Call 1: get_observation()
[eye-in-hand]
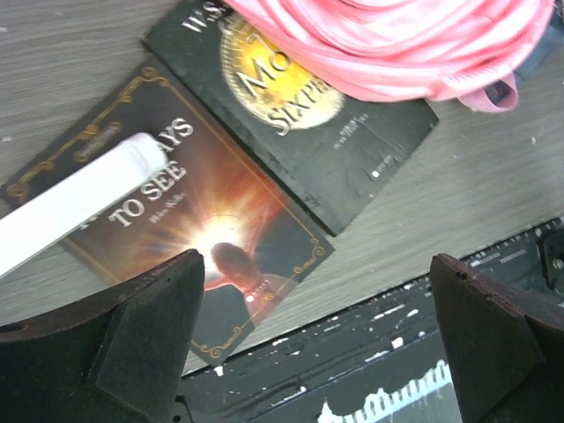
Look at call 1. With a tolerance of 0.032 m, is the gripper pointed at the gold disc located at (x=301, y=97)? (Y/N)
N

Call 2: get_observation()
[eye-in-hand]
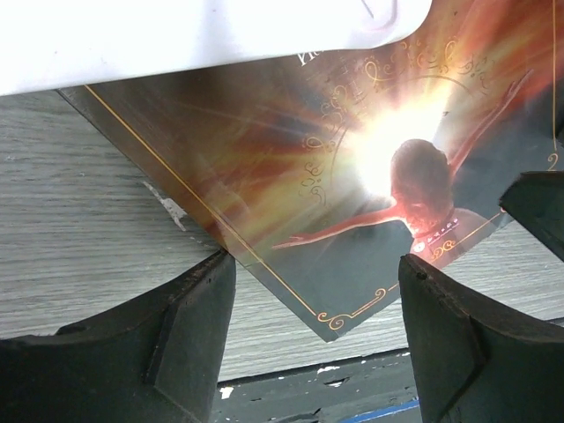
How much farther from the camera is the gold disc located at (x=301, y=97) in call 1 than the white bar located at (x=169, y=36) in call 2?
0.237 m

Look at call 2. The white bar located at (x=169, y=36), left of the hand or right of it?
left

